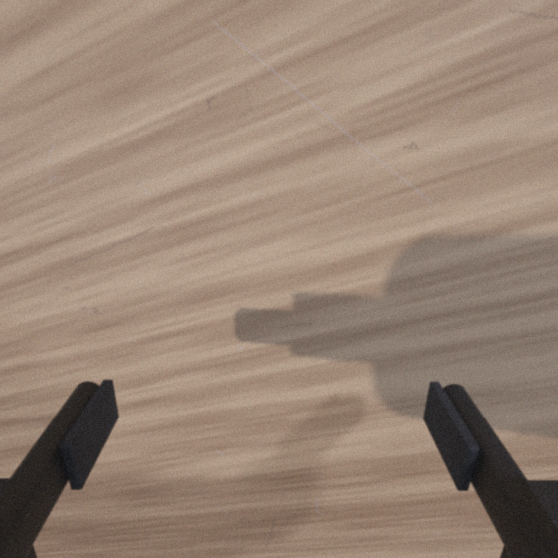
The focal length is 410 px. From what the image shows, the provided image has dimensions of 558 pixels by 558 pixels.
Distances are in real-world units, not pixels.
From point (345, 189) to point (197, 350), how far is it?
7.1cm

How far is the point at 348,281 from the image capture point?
0.12 m

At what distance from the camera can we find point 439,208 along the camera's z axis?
107 millimetres

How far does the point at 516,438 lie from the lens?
12.6 cm

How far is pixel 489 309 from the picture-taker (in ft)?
0.37

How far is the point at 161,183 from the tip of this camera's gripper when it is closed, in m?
0.07

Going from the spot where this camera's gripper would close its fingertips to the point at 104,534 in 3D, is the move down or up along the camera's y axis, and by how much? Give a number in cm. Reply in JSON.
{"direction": "down", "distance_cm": 8.4}

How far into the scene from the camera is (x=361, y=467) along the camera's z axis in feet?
0.46

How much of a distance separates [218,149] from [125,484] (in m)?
0.14

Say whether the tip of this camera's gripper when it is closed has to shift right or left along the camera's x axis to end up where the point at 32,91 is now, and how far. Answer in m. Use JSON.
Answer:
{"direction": "left", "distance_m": 0.069}

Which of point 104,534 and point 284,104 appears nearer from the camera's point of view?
point 284,104

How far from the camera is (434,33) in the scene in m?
0.09

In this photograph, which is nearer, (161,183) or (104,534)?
(161,183)

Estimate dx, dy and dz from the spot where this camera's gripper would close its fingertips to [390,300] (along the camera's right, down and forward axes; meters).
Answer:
(0.034, -0.023, 0.018)

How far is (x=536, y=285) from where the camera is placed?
0.358ft

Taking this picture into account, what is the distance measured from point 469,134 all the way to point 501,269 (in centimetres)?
3.7

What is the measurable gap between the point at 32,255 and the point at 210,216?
0.215ft

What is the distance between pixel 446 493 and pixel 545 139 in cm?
11.4

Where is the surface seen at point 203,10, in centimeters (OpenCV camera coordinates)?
(-1.9, -6.6, 10.1)

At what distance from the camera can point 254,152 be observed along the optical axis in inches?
4.37

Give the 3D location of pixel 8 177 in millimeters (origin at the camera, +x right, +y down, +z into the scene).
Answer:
(-85, -32, 128)

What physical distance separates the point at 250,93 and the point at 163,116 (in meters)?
0.03

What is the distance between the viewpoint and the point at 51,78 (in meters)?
0.11

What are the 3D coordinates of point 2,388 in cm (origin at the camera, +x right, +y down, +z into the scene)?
(-10.9, 4.3, 16.1)
